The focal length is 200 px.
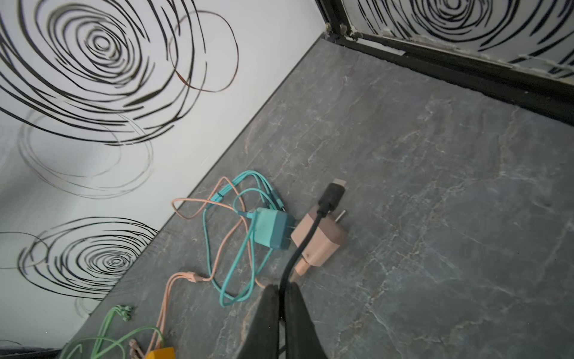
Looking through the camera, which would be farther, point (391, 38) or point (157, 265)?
point (157, 265)

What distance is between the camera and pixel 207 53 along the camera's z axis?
355 mm

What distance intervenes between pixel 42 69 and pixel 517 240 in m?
0.565

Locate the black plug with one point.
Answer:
[333,192]

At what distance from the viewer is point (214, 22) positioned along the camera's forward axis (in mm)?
333

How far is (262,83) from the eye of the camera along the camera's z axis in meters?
0.419

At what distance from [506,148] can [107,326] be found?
29.38 inches

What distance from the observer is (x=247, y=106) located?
1.425ft

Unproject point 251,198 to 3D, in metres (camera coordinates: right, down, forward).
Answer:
(-0.047, 0.032, 0.325)

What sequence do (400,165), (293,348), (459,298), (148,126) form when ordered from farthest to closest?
1. (148,126)
2. (400,165)
3. (459,298)
4. (293,348)

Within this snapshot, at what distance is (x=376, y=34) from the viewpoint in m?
0.354

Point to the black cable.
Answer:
(304, 244)

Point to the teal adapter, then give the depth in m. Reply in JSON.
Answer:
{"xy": [271, 229], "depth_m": 0.238}

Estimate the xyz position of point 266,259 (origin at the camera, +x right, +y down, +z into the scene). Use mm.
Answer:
(-18, 98, 258)

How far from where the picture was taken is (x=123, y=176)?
0.429 meters

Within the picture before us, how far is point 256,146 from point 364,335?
291mm

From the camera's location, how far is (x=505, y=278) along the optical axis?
0.134m

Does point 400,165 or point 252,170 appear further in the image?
point 252,170

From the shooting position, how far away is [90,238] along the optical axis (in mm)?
487

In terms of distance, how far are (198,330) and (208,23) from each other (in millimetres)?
446
